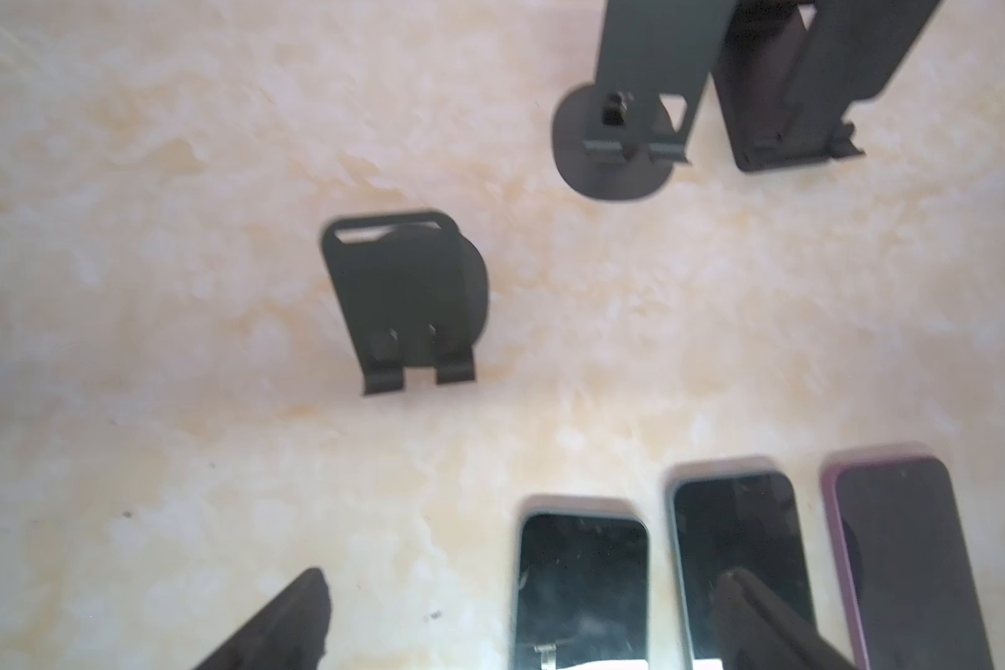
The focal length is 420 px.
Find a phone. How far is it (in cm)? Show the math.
Pixel: (580, 641)
Endpoints: (514, 619), (647, 627)
Size in pixels = √((647 - 514)² + (627 - 619)²) = 133 px
Physical size ≈ 7.0 cm
Distance from the camera = focal length × physical size / size in pixels = 420 × 7.0 / 133 = 22.1 cm
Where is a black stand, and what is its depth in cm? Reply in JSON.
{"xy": [410, 279], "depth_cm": 18.3}
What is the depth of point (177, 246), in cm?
24.9
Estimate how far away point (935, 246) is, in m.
0.276
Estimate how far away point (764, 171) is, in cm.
27.6
